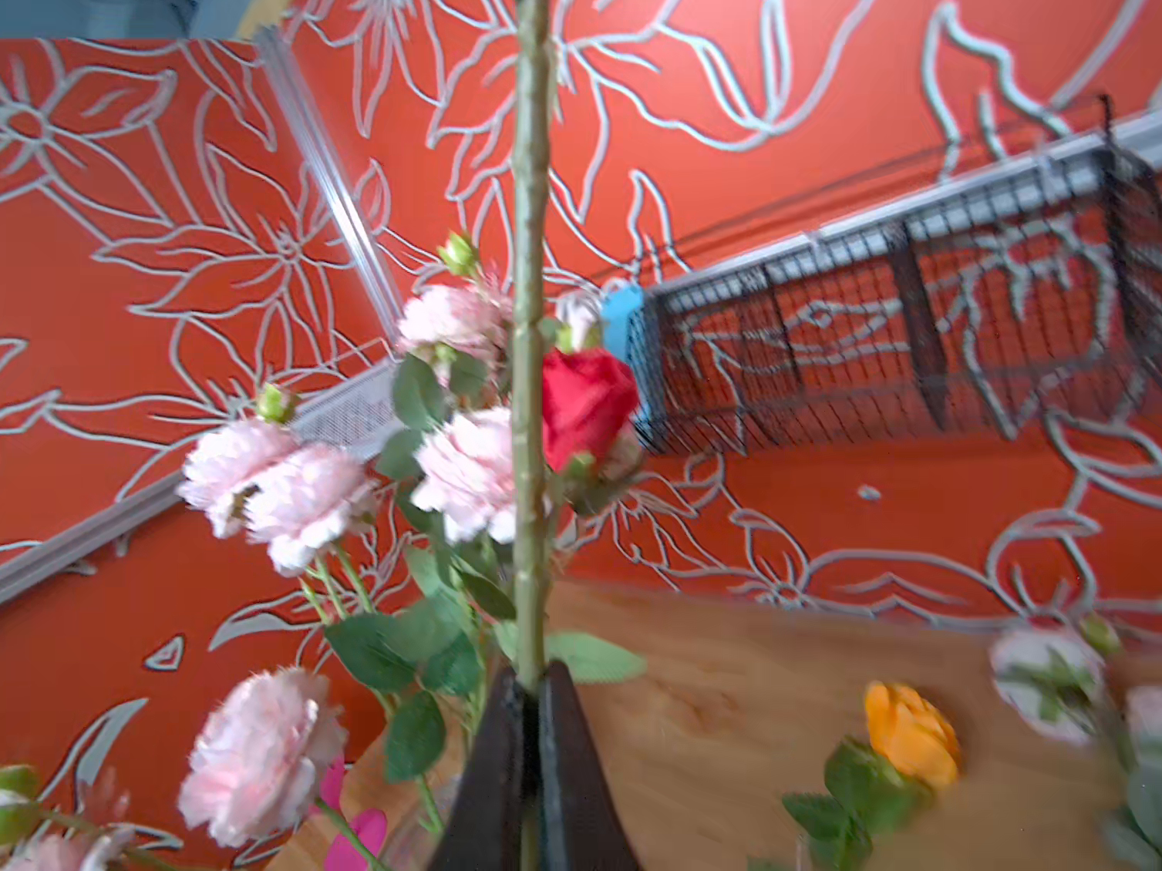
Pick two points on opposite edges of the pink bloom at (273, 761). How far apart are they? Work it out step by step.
Actual size ~ 6.7 cm
Opposite edges: (205, 721), (318, 788)
Size in pixels = sqrt((318 - 205)**2 + (788 - 721)**2) = 131 px
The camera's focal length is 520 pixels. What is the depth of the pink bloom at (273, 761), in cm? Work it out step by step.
Depth = focal length * actual size / size in pixels = 520 * 6.7 / 131 = 26.6 cm
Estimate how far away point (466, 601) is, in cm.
27.8
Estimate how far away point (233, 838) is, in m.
0.24
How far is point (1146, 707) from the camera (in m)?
0.35
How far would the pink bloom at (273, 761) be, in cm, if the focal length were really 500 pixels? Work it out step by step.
Depth = focal length * actual size / size in pixels = 500 * 6.7 / 131 = 25.6 cm
